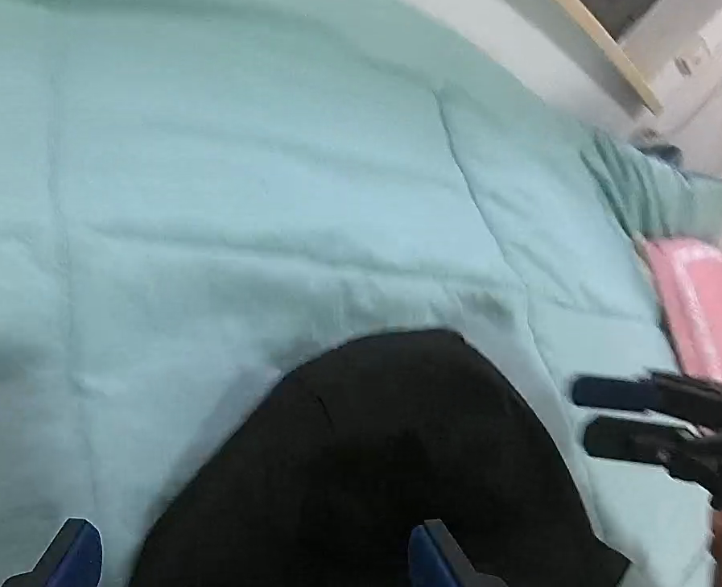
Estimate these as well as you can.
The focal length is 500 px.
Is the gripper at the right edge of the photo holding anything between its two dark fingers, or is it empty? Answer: The gripper at the right edge is empty.
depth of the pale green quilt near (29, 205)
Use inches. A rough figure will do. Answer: 6
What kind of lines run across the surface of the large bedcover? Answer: Stitched seam lines run across it, dividing it into quilted sections.
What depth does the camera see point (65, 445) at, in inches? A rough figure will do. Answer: 5
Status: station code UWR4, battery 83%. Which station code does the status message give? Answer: UWR4
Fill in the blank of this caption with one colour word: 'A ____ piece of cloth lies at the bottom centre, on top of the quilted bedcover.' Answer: Black
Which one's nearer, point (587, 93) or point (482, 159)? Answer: point (482, 159)
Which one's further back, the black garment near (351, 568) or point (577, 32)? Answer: point (577, 32)
